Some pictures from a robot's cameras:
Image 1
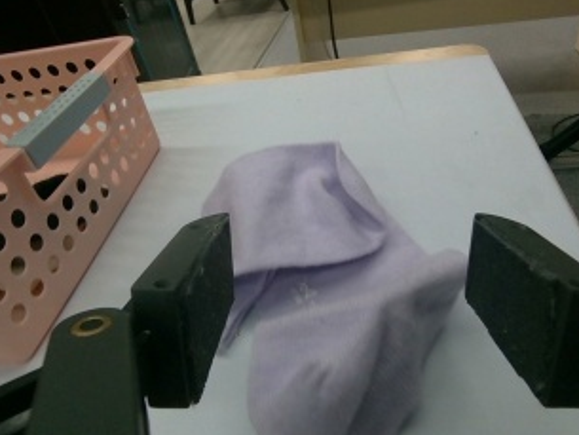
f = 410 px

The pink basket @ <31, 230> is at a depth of 0.203 meters.
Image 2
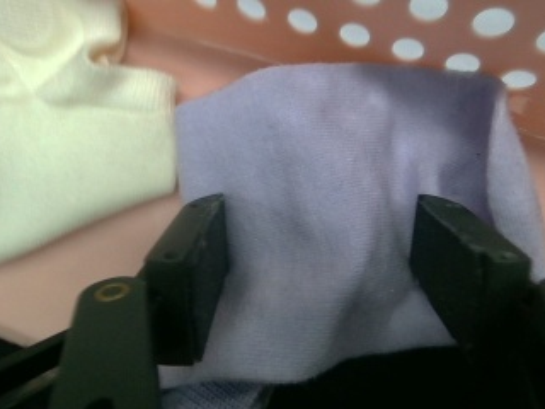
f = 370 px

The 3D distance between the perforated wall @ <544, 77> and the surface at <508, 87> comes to 0.010 meters.
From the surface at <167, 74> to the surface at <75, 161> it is 0.039 meters.
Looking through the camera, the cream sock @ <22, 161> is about 0.108 meters away.
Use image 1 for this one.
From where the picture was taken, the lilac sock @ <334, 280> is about 0.193 meters away.
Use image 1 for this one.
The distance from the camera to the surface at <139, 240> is 0.254 meters.
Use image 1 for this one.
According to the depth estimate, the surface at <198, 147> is 0.327 meters from the camera.
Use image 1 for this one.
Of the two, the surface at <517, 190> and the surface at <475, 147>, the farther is the surface at <475, 147>.
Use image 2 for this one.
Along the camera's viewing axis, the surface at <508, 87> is 0.088 meters out.
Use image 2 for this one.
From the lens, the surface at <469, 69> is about 0.091 meters away.
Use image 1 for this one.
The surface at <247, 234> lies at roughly 0.190 meters from the camera.
